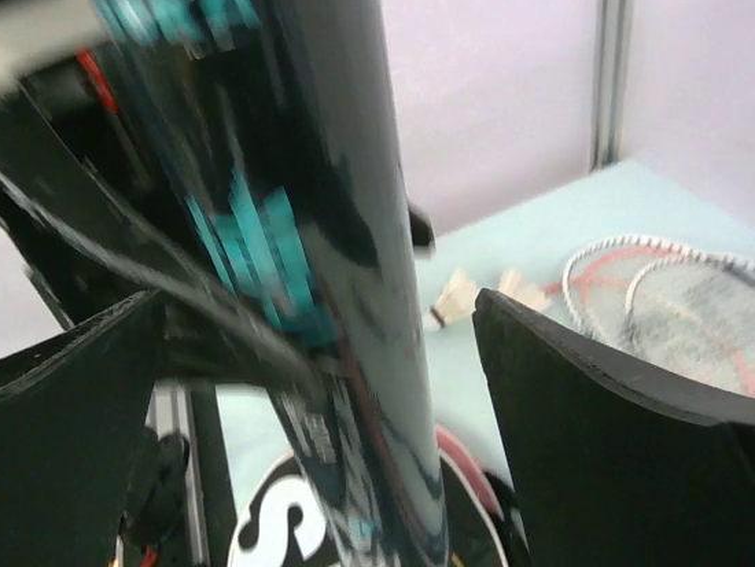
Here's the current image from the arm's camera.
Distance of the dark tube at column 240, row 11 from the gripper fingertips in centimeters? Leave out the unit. 8.1
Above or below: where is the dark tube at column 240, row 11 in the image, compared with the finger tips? above
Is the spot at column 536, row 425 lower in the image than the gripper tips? yes
